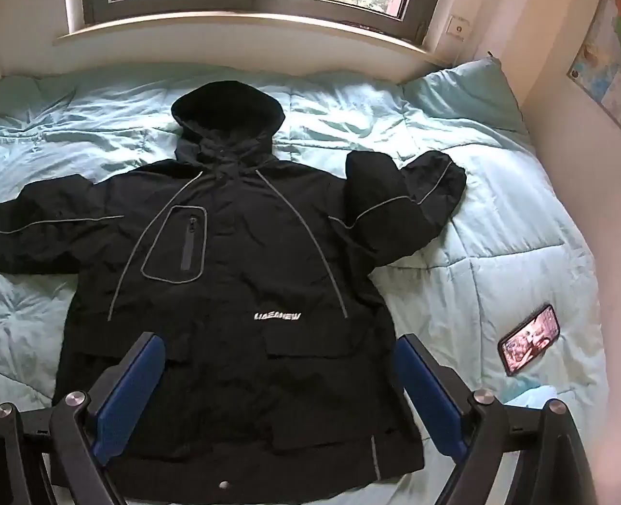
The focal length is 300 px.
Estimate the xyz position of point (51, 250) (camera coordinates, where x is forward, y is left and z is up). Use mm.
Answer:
(393, 471, 4)

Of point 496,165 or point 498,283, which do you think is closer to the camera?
point 498,283

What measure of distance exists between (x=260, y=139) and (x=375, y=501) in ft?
2.40

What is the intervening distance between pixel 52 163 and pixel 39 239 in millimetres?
274

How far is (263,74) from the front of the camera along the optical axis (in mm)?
835

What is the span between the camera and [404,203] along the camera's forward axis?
54.7cm

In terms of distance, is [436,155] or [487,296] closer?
[487,296]

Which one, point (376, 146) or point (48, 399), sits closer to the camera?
point (48, 399)

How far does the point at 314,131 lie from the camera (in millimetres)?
745

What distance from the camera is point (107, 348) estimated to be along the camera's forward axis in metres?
0.35

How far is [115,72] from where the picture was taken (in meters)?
0.70

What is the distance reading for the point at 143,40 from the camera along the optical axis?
26.02 inches

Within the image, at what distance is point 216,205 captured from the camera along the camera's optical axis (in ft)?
1.83

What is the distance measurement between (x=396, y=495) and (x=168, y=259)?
54.0 cm

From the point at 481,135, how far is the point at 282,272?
685mm

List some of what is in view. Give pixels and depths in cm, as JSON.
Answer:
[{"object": "bed", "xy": [499, 240], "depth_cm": 56.0}]

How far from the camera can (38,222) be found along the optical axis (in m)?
0.40

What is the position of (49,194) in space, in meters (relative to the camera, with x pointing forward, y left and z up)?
(0.422, 0.524, 0.121)
